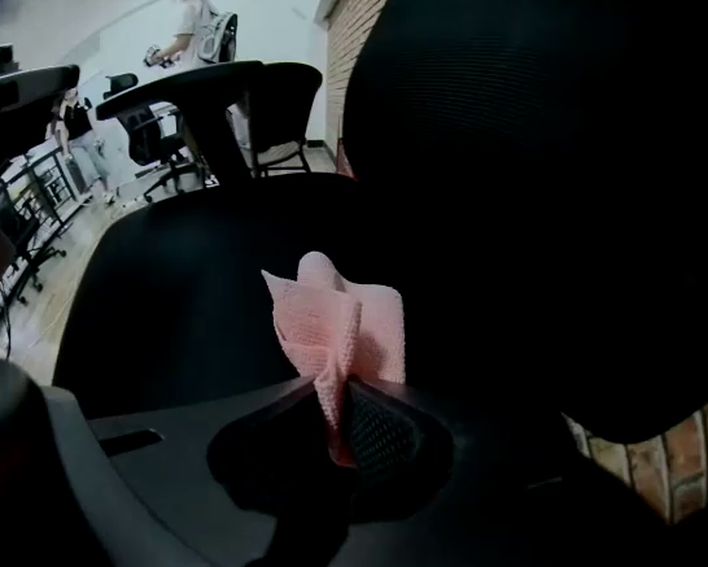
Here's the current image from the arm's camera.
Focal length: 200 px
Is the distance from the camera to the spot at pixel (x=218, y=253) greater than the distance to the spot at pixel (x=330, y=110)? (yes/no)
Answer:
No
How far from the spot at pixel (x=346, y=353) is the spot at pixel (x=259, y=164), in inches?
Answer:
29 in
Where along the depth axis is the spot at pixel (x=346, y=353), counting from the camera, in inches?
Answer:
4 in
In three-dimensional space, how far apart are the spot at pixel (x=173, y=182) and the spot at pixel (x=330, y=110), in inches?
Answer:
65 in
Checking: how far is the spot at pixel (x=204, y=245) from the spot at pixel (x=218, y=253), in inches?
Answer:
1 in
